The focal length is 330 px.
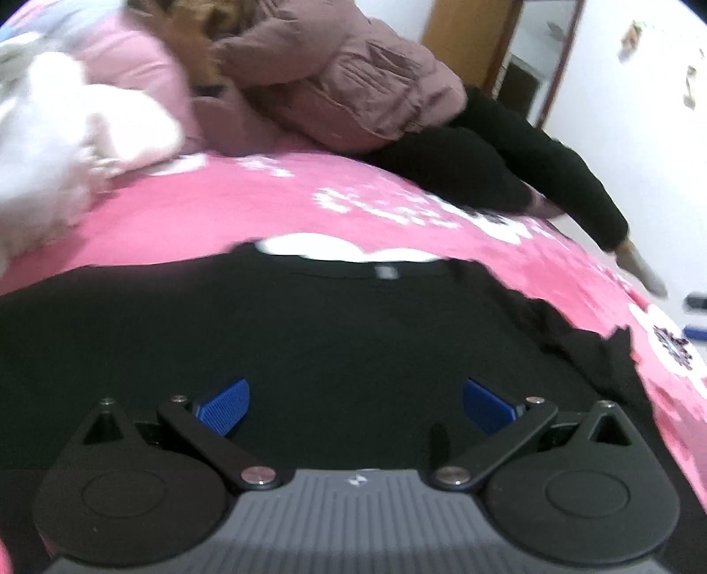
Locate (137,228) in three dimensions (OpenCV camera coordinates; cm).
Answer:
(-18.4, -5.8, 23.1)

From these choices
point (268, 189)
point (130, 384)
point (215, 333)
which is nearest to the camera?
point (130, 384)

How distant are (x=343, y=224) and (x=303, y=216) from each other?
4.0cm

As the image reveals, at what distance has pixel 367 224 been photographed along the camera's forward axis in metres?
0.346

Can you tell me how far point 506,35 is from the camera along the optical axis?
61.72 inches

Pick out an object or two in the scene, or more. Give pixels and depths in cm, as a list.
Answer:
- pink flowered bed cover [220,212]: 28.5 cm
- black shirt [309,335]: 18.1 cm
- wooden door [464,39]: 152.6 cm

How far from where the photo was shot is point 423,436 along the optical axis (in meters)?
0.150

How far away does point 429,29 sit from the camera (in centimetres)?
142.4

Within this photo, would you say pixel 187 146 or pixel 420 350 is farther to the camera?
pixel 187 146

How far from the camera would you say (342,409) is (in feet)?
0.487

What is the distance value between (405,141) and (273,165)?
282 mm

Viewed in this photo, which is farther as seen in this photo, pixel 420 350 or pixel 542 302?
pixel 542 302

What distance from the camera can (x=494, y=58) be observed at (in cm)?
170.1

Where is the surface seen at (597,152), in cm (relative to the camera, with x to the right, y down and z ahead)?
(111.3, -66.8, 111.0)

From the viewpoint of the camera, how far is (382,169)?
0.577 m

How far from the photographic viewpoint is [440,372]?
0.186 m

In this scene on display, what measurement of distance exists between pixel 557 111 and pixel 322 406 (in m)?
1.865

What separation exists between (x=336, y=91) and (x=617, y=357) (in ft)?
2.007
